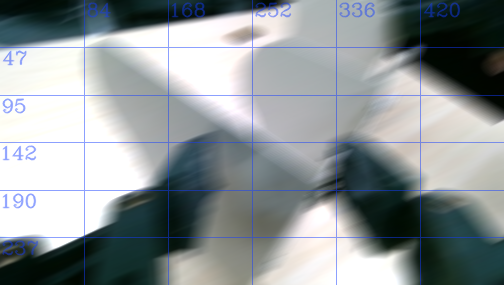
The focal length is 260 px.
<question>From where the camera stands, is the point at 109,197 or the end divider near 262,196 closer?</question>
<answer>end divider near 262,196</answer>
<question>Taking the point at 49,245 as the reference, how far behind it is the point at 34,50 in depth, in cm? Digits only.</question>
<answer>16.5</answer>
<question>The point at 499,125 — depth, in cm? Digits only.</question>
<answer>40.5</answer>
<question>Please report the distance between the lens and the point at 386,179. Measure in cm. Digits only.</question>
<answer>7.2</answer>
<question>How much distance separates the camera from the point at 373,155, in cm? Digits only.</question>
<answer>8.5</answer>
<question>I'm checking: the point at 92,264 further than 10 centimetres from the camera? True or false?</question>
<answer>false</answer>
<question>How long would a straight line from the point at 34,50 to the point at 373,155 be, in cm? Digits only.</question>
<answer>48.5</answer>
